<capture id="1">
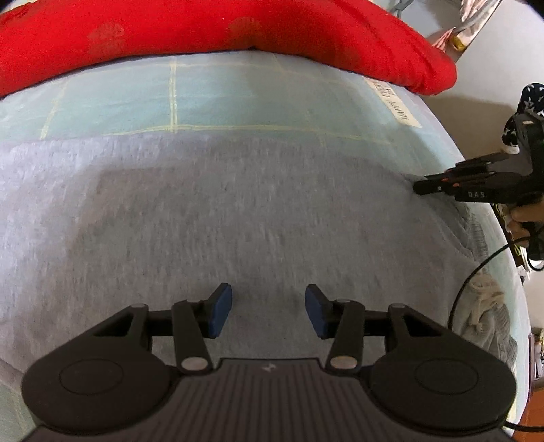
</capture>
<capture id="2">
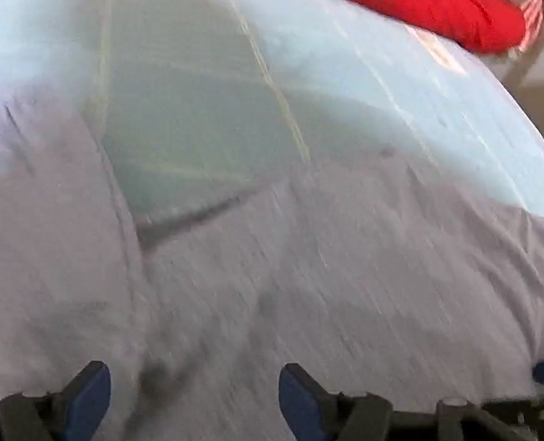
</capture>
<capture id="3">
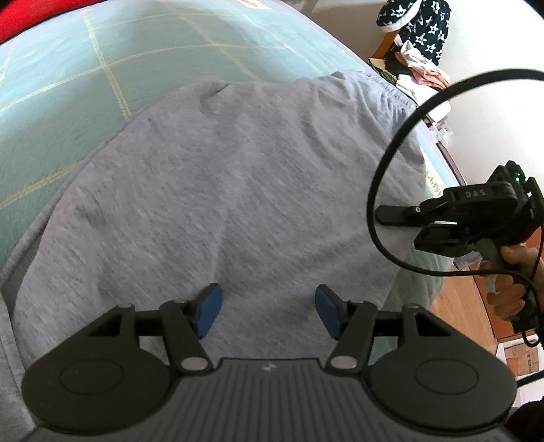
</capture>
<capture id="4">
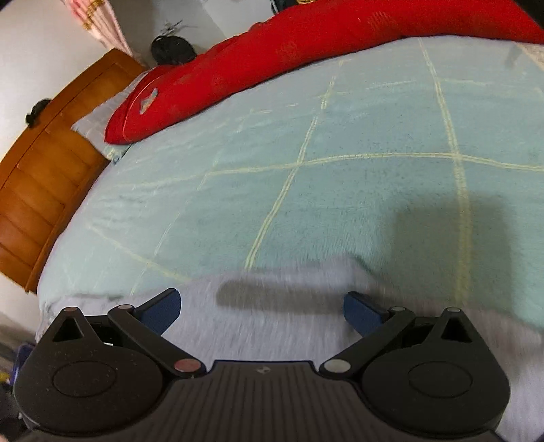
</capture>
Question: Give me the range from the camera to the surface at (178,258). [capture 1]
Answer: Its depth is about 0.168 m.

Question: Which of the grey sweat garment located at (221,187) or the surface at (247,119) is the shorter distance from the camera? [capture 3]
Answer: The grey sweat garment located at (221,187) is the nearer one.

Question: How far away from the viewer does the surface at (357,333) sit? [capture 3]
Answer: Maybe 0.079 m.

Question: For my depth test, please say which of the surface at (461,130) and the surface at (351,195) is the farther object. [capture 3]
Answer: The more distant is the surface at (461,130).

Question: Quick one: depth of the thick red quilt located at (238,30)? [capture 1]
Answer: It's roughly 0.301 m from the lens.

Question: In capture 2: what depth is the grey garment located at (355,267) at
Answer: That's 0.297 m.

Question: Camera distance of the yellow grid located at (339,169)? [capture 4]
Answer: Roughly 0.230 m.

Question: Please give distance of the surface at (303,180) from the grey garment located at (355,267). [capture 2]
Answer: My estimate is 0.080 m.

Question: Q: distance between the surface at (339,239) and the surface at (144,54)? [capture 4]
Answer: I get 2.073 m.

